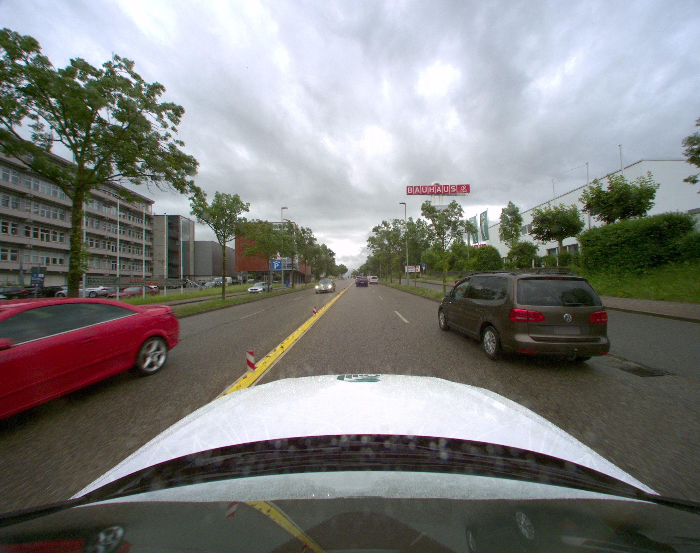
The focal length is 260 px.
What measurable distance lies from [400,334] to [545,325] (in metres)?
3.71

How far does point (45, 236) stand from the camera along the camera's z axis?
158 ft

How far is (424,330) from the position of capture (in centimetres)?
730

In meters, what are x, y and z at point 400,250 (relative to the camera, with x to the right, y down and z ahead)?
(7.96, -4.12, 45.52)

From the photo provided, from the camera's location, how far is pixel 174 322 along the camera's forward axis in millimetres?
4987

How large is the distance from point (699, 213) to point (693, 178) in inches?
307

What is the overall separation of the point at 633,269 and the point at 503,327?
50.8 feet

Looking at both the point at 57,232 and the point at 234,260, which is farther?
the point at 234,260

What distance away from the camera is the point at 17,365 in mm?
2738

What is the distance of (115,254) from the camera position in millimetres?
61820

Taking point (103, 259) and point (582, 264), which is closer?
point (582, 264)

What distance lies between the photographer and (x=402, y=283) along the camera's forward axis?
36.9 meters

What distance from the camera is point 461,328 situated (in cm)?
600

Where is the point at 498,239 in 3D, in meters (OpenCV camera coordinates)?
(24.68, -6.00, 45.03)

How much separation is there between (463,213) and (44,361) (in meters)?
18.1

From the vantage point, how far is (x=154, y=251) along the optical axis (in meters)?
75.1

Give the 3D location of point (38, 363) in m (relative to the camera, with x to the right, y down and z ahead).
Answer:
(-3.55, 0.98, 2.94)

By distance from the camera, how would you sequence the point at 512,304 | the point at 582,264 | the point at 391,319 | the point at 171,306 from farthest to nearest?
the point at 582,264
the point at 391,319
the point at 171,306
the point at 512,304

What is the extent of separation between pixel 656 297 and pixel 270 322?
52.7ft

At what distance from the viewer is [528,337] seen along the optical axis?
12.7 ft

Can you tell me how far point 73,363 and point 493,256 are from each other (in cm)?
3405

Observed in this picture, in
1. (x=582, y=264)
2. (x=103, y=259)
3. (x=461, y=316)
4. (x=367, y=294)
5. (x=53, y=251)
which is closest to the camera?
(x=461, y=316)

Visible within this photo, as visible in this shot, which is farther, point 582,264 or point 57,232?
point 57,232
